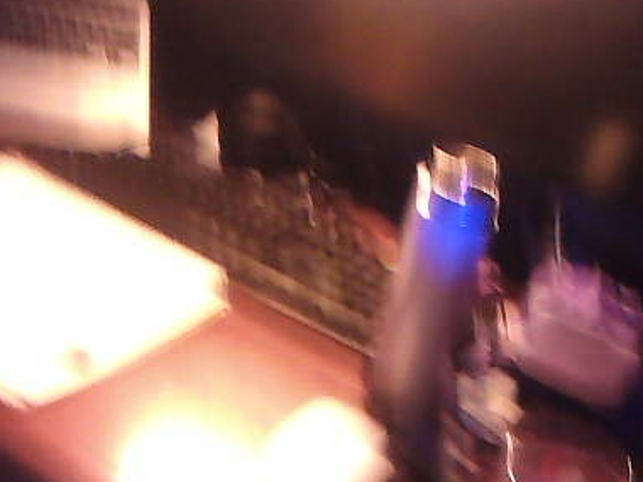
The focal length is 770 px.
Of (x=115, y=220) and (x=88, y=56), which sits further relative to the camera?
(x=88, y=56)

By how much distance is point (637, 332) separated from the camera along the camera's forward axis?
26.99 inches

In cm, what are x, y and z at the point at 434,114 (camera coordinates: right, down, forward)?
(13.5, -15.3, 91.2)

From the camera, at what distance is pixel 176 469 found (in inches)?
20.34

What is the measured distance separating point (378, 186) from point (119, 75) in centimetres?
39.1

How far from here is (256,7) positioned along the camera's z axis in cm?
99.3

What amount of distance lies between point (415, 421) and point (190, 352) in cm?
18.9

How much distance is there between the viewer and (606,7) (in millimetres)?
773

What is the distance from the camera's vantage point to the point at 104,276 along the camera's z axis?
69.9 cm

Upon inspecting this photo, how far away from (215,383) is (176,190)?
317 mm

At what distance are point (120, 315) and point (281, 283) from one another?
153mm

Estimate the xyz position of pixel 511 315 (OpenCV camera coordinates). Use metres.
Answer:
(0.201, 0.079, 0.799)

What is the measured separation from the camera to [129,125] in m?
1.084

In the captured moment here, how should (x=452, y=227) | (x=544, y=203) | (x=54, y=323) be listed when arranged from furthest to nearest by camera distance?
(x=544, y=203) > (x=54, y=323) > (x=452, y=227)

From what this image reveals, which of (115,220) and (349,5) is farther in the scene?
(349,5)

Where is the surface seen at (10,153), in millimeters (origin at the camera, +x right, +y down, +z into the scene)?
(-343, -99, 898)

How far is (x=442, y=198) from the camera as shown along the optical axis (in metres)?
0.564

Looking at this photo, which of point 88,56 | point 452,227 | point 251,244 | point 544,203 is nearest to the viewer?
point 452,227

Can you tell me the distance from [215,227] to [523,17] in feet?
1.330

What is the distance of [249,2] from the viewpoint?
0.996 metres

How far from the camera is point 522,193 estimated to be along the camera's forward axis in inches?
35.11

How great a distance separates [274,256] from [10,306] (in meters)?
0.247

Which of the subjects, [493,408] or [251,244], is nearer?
[493,408]
